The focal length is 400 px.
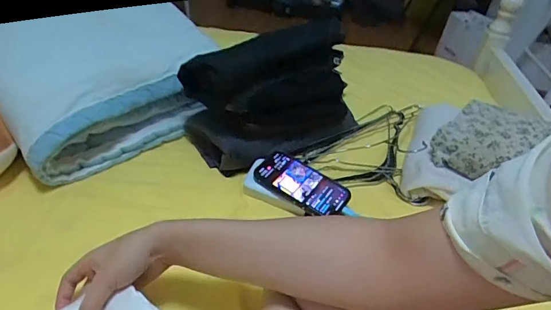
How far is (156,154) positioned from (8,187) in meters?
0.215

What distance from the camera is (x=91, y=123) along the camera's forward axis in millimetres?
586

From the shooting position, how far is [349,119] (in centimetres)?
74.8

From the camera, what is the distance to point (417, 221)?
360 millimetres

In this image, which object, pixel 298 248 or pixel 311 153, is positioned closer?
pixel 298 248

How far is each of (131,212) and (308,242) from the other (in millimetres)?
322

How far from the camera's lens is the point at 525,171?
27.5cm

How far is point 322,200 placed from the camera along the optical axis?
60.7 centimetres

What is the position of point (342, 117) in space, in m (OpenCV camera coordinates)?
(0.124, -0.069, 0.733)

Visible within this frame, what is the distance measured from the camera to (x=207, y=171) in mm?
667

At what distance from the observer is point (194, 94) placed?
684mm

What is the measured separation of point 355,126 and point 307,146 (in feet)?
0.368

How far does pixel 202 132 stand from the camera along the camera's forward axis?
0.696m

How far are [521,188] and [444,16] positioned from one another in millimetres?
1610

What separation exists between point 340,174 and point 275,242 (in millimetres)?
322

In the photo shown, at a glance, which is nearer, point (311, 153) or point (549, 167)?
point (549, 167)

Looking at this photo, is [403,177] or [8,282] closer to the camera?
[8,282]

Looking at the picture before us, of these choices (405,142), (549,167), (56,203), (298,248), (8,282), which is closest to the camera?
(549,167)

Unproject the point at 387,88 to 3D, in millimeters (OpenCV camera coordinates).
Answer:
(234, -139, 829)

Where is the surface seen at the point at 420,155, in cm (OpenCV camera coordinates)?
(23.8, 0.0, 65.5)

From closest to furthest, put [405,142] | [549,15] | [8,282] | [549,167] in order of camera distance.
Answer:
1. [549,167]
2. [8,282]
3. [405,142]
4. [549,15]

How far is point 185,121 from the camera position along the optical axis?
0.716m

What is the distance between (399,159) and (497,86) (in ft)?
1.504
